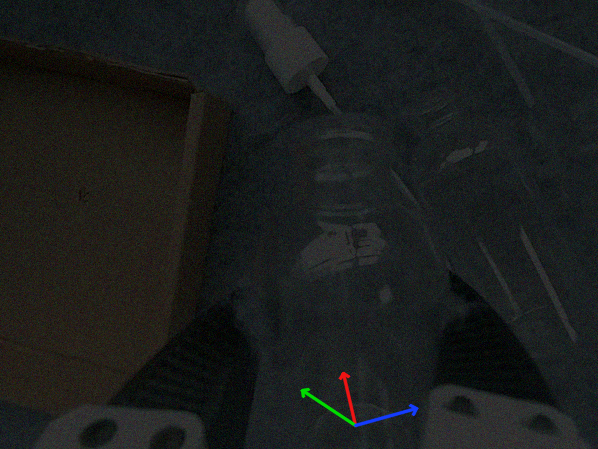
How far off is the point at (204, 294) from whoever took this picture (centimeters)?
21.5 cm

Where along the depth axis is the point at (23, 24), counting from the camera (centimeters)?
20.8 cm

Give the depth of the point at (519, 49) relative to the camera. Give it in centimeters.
17.5 cm

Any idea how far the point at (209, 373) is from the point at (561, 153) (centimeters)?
16.8 cm

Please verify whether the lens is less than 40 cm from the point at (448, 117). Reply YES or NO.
YES

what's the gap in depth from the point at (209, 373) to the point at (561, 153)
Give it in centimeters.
8.5 cm

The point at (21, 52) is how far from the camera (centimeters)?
18.1 cm

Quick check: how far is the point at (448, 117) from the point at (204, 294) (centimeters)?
14.4 cm

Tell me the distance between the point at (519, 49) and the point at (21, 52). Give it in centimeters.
21.0 cm

